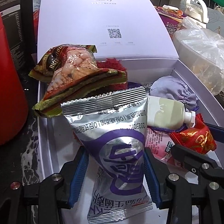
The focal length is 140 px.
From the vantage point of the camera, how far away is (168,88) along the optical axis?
197 millimetres

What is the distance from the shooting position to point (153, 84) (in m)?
0.220

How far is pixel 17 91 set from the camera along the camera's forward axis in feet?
0.469

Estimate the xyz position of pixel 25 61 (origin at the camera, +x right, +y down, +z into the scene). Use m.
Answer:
(-0.155, -0.092, 0.210)

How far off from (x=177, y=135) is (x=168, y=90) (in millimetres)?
83

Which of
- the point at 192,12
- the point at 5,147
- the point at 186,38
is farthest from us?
the point at 192,12

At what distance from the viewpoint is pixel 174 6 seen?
1.595 m

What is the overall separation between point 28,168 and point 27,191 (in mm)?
89

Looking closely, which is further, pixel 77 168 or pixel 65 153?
pixel 65 153

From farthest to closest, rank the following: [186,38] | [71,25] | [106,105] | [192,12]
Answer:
[192,12]
[186,38]
[71,25]
[106,105]

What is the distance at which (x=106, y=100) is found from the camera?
0.101 m

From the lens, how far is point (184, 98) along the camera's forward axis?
7.30 inches

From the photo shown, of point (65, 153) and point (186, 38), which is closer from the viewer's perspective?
point (65, 153)

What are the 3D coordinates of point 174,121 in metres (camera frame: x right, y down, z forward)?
(0.079, 0.012, 0.166)

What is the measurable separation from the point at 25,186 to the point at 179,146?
0.451 feet

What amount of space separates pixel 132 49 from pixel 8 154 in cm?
22.3

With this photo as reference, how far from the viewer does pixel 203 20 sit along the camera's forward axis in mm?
301

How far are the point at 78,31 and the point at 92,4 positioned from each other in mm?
71

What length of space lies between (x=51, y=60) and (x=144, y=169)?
4.95 inches

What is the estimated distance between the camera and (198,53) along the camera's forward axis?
19.1 centimetres

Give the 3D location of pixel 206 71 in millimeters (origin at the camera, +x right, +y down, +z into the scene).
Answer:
(163, -71, 201)

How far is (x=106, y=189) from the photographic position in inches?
3.98

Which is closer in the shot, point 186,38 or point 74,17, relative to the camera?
point 74,17
